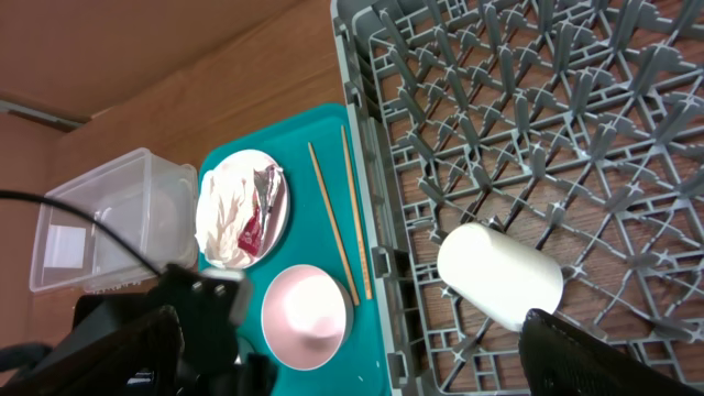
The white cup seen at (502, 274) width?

About 6 cm, judging by the image.

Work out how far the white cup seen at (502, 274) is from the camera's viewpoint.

It's 28 cm away.

